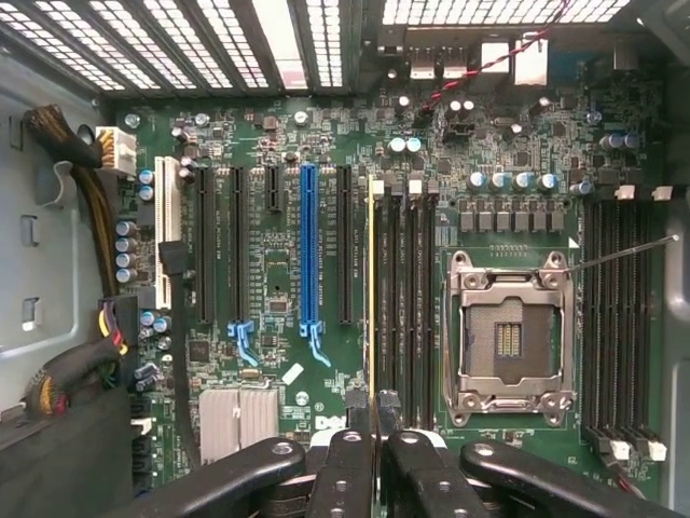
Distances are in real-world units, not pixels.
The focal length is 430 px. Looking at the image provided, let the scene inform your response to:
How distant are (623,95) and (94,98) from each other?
30.6 cm

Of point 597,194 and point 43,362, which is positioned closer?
point 43,362

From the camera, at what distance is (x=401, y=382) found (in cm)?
24.8

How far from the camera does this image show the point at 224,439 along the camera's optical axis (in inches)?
9.61

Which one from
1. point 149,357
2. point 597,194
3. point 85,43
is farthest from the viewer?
point 149,357

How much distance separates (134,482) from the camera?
24.5 cm

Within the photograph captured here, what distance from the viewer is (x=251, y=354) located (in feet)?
0.829

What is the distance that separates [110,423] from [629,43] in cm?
33.3

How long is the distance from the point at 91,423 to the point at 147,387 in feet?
0.165

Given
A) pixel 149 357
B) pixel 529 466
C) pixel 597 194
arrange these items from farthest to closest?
pixel 149 357, pixel 597 194, pixel 529 466

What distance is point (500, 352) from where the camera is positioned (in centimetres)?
24.7

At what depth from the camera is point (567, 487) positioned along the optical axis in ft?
0.283

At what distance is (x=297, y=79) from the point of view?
22.9cm

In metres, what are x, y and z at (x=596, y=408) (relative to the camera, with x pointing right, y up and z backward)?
(0.148, -0.085, -0.247)

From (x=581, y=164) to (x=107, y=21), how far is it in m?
0.249

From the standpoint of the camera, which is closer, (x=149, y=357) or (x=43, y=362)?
(x=43, y=362)

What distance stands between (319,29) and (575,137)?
0.537 ft

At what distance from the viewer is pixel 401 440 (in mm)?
110

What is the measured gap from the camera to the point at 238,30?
0.578 feet

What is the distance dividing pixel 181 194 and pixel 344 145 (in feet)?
0.330

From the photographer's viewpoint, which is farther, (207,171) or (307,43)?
(207,171)

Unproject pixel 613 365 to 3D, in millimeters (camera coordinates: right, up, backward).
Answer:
(158, -59, -246)

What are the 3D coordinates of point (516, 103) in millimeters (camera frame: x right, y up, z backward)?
(100, 93, -242)
